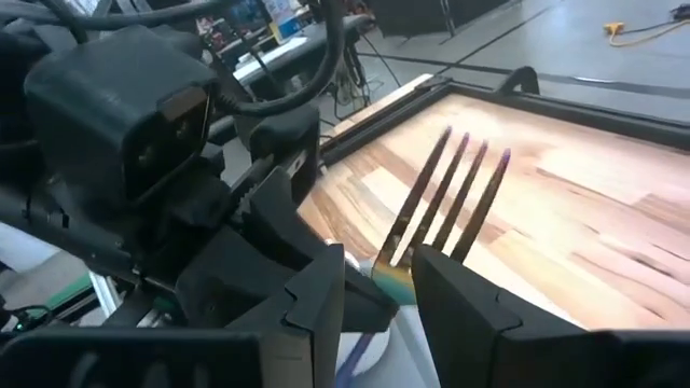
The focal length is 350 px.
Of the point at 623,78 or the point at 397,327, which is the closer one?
the point at 397,327

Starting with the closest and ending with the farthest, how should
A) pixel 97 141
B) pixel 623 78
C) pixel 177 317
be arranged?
pixel 97 141 → pixel 177 317 → pixel 623 78

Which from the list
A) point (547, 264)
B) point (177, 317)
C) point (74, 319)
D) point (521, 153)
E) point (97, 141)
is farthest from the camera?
point (74, 319)

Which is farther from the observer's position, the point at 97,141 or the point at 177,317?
the point at 177,317

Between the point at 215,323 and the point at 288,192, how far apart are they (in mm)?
61

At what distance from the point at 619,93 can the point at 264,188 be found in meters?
2.36

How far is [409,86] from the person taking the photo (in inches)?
32.29

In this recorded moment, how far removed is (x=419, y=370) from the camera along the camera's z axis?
0.30 meters

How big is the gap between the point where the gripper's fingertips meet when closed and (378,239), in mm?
354

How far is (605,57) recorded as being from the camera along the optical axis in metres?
2.20

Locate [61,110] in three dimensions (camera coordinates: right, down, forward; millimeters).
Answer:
(-86, -26, 105)

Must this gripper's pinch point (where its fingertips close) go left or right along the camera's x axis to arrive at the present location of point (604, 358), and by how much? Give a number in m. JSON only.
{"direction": "right", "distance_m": 0.017}

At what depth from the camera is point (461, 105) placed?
0.66m

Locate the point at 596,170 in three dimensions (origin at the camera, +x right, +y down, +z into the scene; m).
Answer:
(0.281, -0.029, 0.390)

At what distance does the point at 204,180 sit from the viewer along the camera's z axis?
15.1cm

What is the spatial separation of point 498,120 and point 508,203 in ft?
0.67

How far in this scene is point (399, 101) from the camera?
2.441 feet

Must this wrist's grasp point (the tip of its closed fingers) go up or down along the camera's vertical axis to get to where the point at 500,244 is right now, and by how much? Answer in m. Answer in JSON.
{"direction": "down", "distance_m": 0.032}

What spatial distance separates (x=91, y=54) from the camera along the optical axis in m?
0.11

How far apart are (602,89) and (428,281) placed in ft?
8.03

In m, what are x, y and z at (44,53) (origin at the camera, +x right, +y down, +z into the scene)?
(-0.134, -0.064, 0.154)

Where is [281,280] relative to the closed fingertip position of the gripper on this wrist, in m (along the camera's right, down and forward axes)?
(-0.035, 0.014, 0.025)

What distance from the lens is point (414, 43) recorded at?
4090mm

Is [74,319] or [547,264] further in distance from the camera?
[74,319]

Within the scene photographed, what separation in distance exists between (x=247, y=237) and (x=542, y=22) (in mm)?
3750

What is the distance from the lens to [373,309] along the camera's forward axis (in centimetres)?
13.6

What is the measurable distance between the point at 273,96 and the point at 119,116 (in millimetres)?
1119
